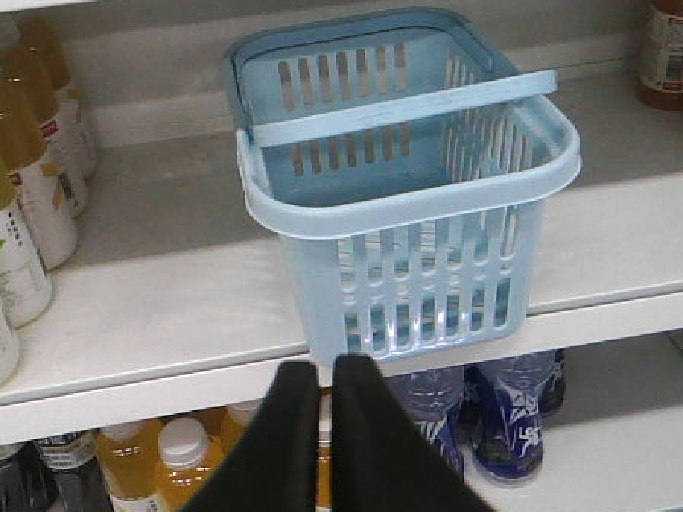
Operator: Along the approach axis only, how far from the fingertips to the handle at pixel column 534, row 84 (millimeters)? No need to be exact. Spell it out.
Robot: three hundred two millimetres
Operator: Where's the handle at pixel column 534, row 84 relative to the claw, left or right?
Robot: right
